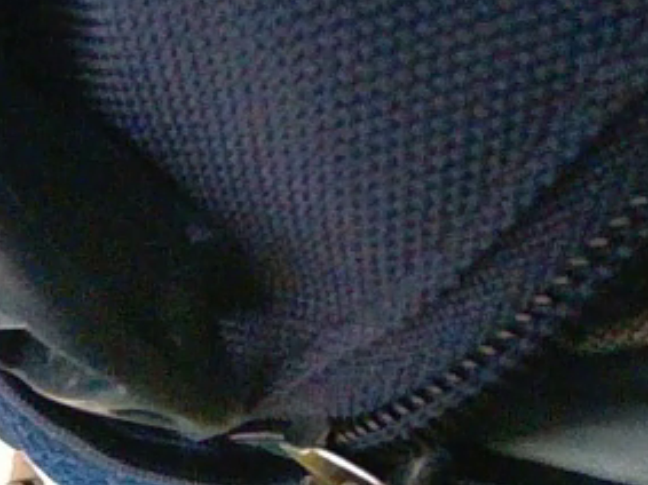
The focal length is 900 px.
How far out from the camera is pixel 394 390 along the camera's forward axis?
0.245 ft

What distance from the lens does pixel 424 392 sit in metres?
0.07

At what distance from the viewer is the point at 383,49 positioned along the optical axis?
0.201 feet

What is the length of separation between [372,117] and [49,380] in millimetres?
46

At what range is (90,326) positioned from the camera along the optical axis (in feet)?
0.24

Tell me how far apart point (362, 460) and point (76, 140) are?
0.119 feet

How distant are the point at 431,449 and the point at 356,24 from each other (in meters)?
0.04

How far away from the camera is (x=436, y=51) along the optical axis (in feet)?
0.20

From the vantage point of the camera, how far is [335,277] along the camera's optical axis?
0.07 meters

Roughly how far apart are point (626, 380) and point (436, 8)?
3.5cm

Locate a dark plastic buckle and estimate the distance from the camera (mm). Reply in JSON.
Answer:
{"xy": [3, 216], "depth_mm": 69}

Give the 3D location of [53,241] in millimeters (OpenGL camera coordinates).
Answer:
(-21, 0, -71)

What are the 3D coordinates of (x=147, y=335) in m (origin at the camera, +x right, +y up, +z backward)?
(-0.015, -0.008, -0.076)

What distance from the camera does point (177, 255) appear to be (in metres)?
0.08

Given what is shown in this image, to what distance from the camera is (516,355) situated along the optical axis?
0.07m
